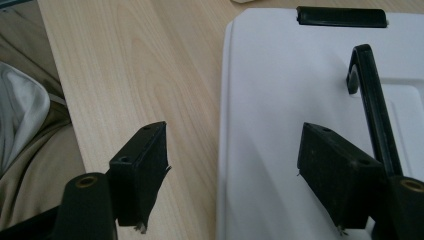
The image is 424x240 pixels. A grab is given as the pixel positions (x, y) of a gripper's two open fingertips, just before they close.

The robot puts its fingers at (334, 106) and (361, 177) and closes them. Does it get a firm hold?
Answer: No

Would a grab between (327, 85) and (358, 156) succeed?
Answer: No

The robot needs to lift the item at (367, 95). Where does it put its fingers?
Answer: [[341, 57], [367, 190]]

